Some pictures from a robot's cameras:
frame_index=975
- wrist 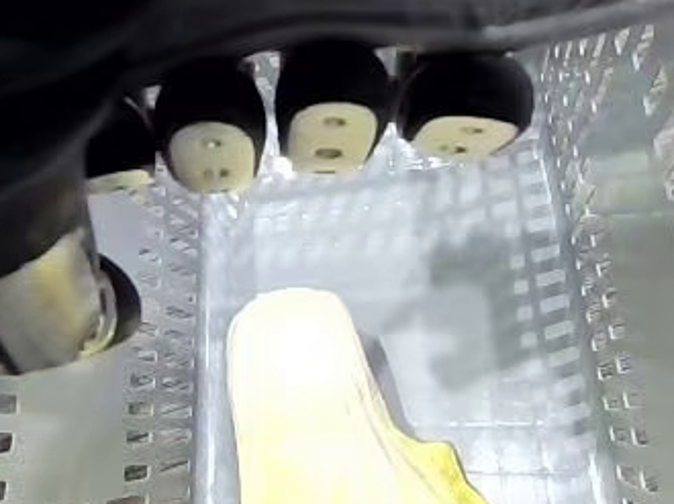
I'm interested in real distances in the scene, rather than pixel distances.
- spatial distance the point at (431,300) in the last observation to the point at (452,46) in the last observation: 0.28 metres
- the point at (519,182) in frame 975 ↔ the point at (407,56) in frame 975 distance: 0.29 metres
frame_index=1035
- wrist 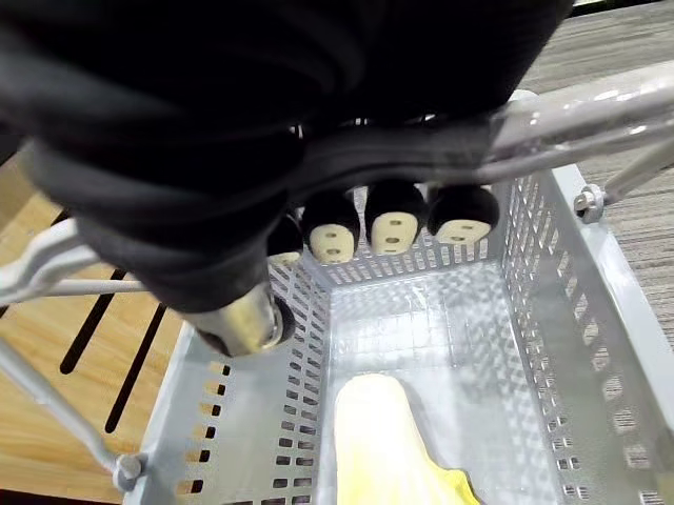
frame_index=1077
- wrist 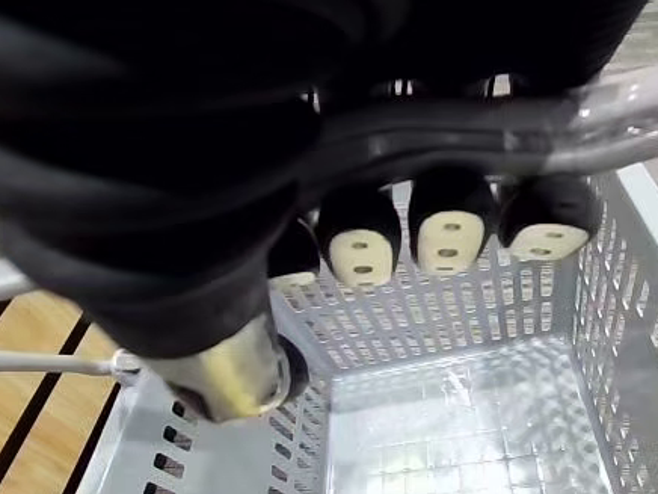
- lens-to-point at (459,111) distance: 0.08 metres
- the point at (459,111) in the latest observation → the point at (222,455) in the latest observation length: 0.24 metres
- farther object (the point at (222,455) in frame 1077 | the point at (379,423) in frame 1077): The point at (379,423) in frame 1077
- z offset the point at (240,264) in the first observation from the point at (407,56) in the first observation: 0.29 metres
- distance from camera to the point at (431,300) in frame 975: 0.36 metres
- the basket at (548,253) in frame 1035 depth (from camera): 0.21 metres
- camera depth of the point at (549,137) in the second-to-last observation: 0.07 metres
